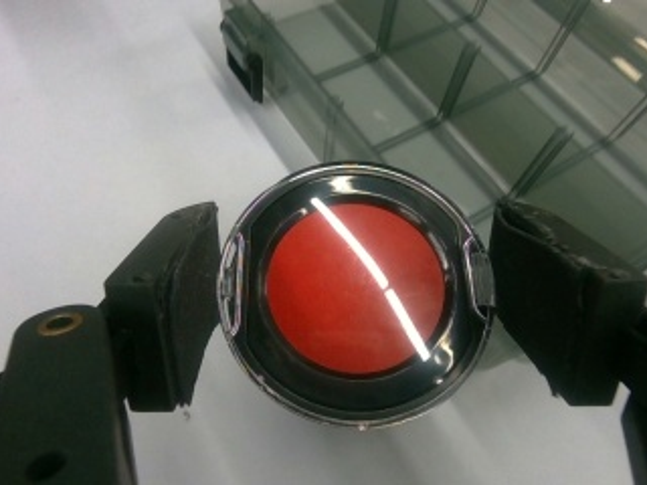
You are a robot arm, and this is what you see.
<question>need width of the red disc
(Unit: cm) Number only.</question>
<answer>3.5</answer>
